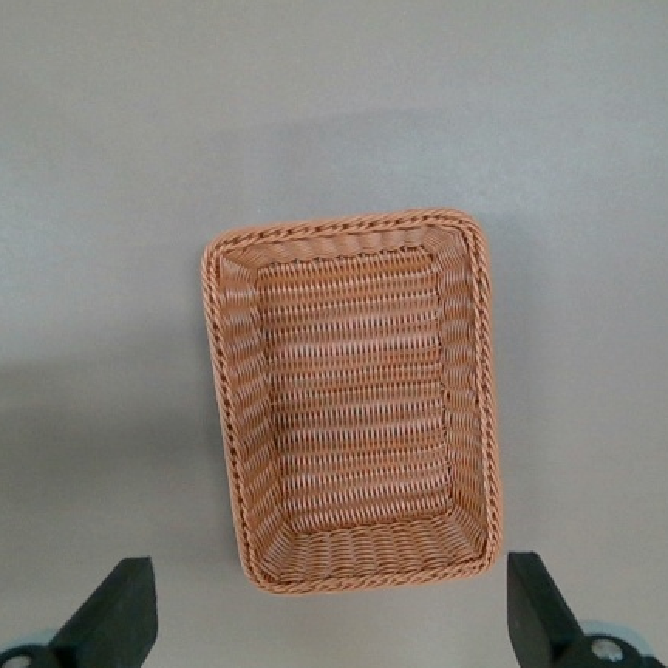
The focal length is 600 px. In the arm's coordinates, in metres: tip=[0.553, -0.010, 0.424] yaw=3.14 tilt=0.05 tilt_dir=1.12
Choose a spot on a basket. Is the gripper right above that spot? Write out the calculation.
Basket: at (337, 226)
Going straight down, the gripper lands at: (365, 340)
Offset right in the image ≈ -0.020 m
Offset up in the image ≈ 0.106 m
Image right, in the arm's axes = (cos(yaw), sin(yaw)) = (cos(3.14), sin(3.14)) = (-1.000, 0.002)
Image up, in the arm's axes = (-sin(yaw), cos(yaw)) = (-0.002, -1.000)
Move = offset right · image right + offset up · image up = -0.020 · (-1.000, 0.002) + 0.106 · (-0.002, -1.000) = (0.020, -0.106) m
Target = tip + move = (0.553, -0.010) + (0.020, -0.106) = (0.573, -0.116) m
Distance to move = √(0.020² + (-0.106)²) = 0.108 m
Lined up (within 0.02 m)? 0.108 ≥ 0.02, so no
